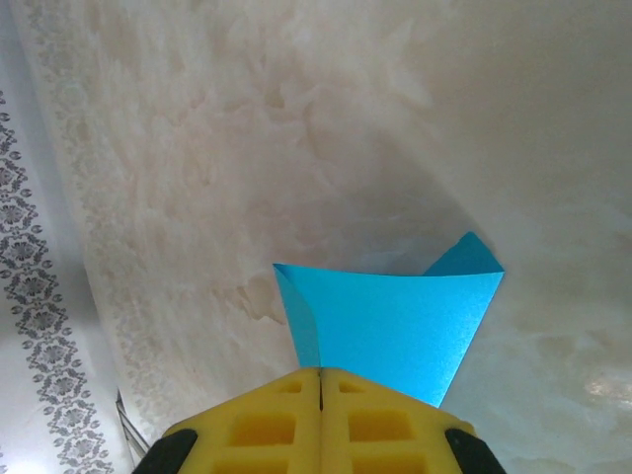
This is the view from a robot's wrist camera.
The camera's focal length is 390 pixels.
what depth is the spot at pixel x=113, y=273 at
Answer:
47.9 cm
Is it more than 10 cm from the camera to the spot at pixel x=167, y=45? (Y/N)
Answer:
Y
Is the spot at pixel x=300, y=426 nearer the camera than the spot at pixel x=274, y=188, or is it the reverse?
Answer:
the spot at pixel x=300, y=426
Say whether the spot at pixel x=300, y=143 is located less than 34 cm from the camera that shot this. (Y/N)
Answer:
Y
How far would I have to move to get from the spot at pixel x=300, y=143 to the spot at pixel x=3, y=316 in a straight line?
Answer:
67.0 cm
If I drew a straight line from the spot at pixel x=274, y=188 to the spot at pixel x=300, y=426, how long would it be?
Answer:
13.3 cm
